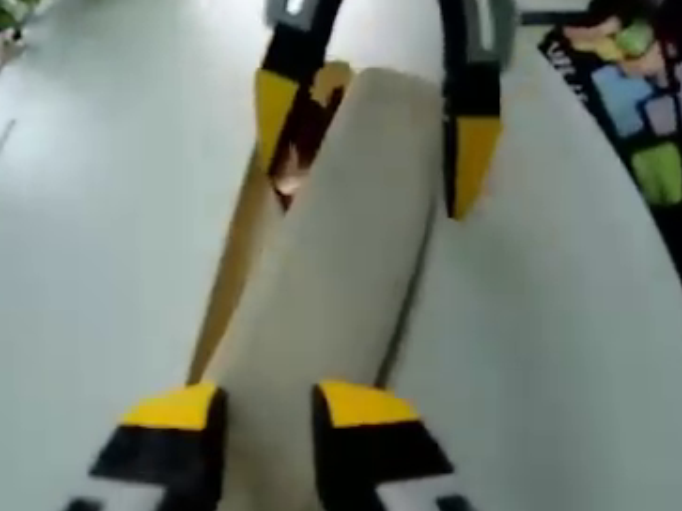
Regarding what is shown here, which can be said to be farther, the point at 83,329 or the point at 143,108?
the point at 143,108

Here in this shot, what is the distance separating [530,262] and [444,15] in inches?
4.49

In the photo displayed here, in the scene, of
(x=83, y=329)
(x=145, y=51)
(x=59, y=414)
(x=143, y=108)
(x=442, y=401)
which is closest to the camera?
(x=442, y=401)

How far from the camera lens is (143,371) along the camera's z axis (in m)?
0.173

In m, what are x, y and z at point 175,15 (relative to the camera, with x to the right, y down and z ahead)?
(-0.187, -0.282, 0.372)

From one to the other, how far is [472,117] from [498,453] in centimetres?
13.5

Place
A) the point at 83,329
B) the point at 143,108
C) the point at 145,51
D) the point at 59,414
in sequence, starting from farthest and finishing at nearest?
1. the point at 145,51
2. the point at 143,108
3. the point at 83,329
4. the point at 59,414

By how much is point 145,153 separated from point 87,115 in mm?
130

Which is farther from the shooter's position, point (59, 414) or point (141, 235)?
point (141, 235)

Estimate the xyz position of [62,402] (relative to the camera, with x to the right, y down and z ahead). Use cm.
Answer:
(-14.9, 8.9, 16.9)

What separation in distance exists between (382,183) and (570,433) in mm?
133

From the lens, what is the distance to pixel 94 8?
0.519 m

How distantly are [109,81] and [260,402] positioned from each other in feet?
1.233

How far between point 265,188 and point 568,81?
233 mm

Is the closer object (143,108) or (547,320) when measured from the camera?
(547,320)

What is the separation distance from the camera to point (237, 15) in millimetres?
330

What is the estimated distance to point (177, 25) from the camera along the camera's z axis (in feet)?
1.168

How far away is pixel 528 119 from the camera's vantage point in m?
0.200

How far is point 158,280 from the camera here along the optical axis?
0.648 feet

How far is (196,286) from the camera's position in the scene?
191 millimetres

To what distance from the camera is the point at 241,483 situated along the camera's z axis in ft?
0.360

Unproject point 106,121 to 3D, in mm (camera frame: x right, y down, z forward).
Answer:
(-206, -117, 290)

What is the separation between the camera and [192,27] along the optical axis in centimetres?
34.3
